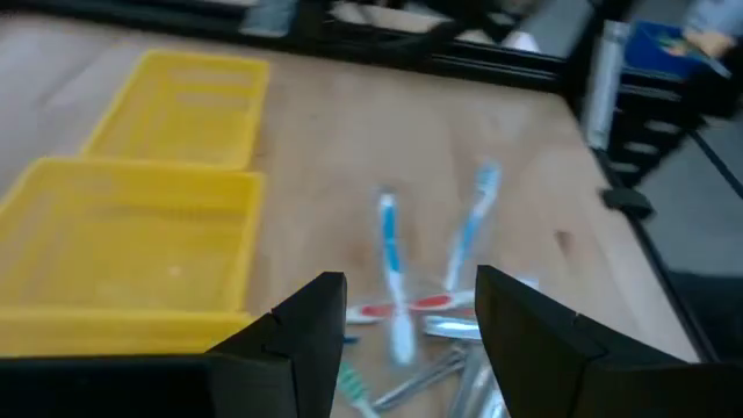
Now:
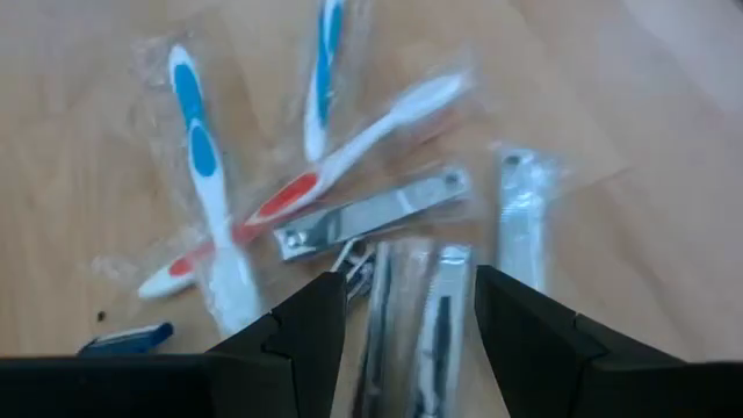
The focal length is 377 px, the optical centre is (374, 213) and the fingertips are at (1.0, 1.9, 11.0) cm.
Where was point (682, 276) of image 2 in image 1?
out of view
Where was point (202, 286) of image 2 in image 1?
[382, 326]
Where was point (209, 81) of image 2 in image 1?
[401, 220]
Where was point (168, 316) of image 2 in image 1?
[359, 333]
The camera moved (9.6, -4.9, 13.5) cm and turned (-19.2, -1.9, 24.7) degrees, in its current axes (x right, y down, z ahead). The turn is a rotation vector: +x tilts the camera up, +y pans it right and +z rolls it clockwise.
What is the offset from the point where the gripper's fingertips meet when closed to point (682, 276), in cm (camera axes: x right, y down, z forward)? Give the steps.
In image 1: out of view, so can't triangulate
Depth ≈ 13.9 cm
Right of the camera ≈ 11.5 cm
Down from the camera ≈ 2.4 cm
From the fingertips = (right, down, depth) - fingertips = (11.5, 2.4, 13.9) - (1.0, 1.9, 11.0) = (10.5, 0.5, 2.9) cm
Would the fingertips close on that exact spot? no
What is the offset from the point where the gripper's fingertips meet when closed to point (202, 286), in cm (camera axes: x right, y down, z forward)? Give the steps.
In image 1: (382, 326)
Lens distortion: small
Without the rotation = (382, 326) rotated by (19.2, 1.9, -24.7) degrees = (412, 185)
Parallax in x = 412 - 202 = 210 px
Pixels from centre = 412 - 374 = 38 px
Depth = (focal length × move right - pixels from centre × move ahead) / parallax = (377 × 9.6 - 38 × 13.5) / 210 = (3619.2 - 513) / 210 = 3106.2 / 210 = 14.8 cm
Right of the camera = (x - centre x) × depth / focal length = (202 - 374) × 14.8 / 377 = -6.8 cm
Down from the camera = (y - centre y) × depth / focal length = (286 - 213) × 14.8 / 377 = 2.9 cm
From the fingertips = (right, down, depth) - fingertips = (-6.8, 2.9, 14.8) - (1.0, 1.9, 11.0) = (-7.8, 1.0, 3.8) cm
Would the fingertips close on that exact spot? no
